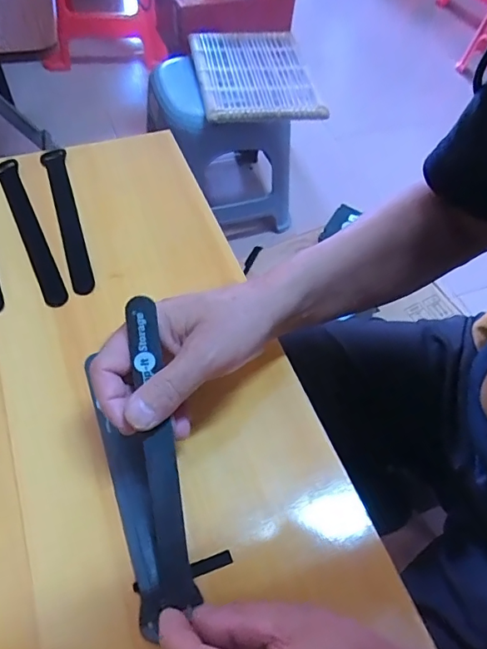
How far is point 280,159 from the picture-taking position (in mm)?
1010

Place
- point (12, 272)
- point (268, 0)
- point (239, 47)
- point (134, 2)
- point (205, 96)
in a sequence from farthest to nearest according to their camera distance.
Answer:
point (134, 2) → point (268, 0) → point (239, 47) → point (205, 96) → point (12, 272)

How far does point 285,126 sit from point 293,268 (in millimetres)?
696

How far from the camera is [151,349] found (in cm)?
31.1

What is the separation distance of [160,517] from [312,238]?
0.632 meters

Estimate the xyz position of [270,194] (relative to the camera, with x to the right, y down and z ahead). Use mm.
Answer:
(59, -286, 1074)

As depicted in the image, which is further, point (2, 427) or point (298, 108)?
point (298, 108)

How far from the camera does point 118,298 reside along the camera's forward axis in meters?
0.428

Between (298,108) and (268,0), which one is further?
(268,0)

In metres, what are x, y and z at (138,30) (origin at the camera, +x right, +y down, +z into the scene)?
(-0.305, -0.856, 1.419)

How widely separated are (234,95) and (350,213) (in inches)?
13.24

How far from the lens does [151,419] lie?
295 mm

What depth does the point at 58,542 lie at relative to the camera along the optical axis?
310 millimetres

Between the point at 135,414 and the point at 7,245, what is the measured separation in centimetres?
25.5

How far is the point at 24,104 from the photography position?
1340mm

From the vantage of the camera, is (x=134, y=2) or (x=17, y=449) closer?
(x=17, y=449)

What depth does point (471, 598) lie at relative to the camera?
0.415 meters

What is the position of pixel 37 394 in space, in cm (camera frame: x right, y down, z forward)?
(-15.0, 5.1, 35.8)

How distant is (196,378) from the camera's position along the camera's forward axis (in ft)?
0.967

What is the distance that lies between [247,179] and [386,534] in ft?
3.188

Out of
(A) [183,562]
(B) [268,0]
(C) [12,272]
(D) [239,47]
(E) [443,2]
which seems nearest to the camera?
(A) [183,562]

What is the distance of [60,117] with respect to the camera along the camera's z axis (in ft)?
4.885

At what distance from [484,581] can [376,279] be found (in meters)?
0.278
